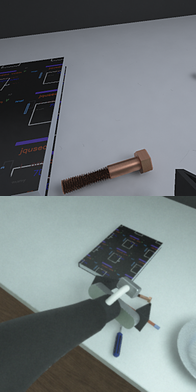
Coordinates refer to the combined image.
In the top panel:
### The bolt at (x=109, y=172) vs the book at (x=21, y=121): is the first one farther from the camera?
No.

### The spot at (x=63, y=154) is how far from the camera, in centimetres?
16.0

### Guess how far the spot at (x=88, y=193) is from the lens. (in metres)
0.128

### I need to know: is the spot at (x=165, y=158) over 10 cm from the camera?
Yes.

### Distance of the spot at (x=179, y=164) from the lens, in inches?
5.3

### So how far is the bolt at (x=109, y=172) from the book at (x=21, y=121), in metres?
0.102

